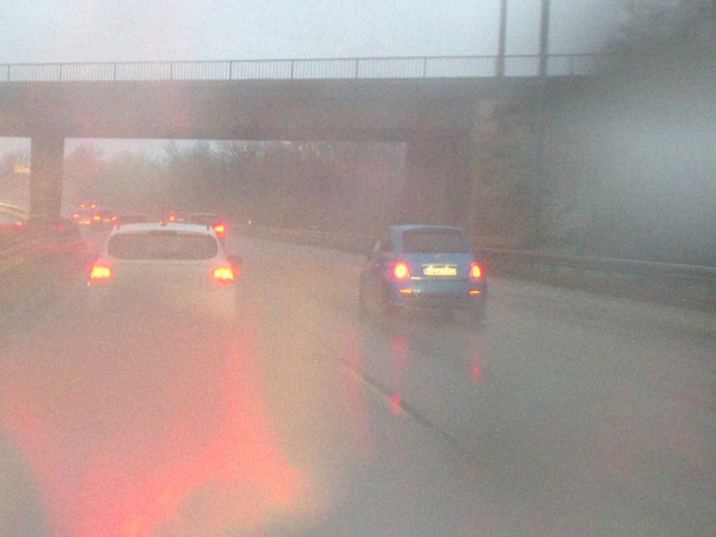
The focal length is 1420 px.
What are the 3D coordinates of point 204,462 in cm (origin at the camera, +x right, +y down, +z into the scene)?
(-156, 189, 1437)

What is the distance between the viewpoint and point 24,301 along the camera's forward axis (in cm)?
1418

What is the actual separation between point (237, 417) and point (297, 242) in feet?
5.94

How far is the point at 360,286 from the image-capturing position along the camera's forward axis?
21456 millimetres

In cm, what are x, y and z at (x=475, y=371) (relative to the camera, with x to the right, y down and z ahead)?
(175, 147, 2158)

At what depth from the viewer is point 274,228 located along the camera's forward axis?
14.6 metres

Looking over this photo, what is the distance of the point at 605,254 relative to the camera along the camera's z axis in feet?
137

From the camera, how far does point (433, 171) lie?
70.6 feet

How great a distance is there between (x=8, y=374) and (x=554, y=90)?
35.5 metres

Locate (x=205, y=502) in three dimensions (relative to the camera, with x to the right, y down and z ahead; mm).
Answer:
(-1547, 2260, 14346)

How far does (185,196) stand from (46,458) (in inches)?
114

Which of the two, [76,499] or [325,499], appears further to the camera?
[76,499]

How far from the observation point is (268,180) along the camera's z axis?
1468 centimetres

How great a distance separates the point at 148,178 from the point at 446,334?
316 inches

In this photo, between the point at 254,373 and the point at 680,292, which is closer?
the point at 254,373

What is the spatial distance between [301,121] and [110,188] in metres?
39.4

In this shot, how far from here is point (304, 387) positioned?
14.5 meters

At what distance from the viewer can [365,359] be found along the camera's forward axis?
21.6m

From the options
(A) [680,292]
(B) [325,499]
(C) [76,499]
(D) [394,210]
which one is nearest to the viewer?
(B) [325,499]

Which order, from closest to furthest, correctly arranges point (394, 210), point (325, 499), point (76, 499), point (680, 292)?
point (325, 499)
point (76, 499)
point (394, 210)
point (680, 292)

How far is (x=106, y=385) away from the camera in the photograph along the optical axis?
1431 centimetres

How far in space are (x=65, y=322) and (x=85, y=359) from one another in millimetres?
410

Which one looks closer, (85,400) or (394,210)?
(85,400)
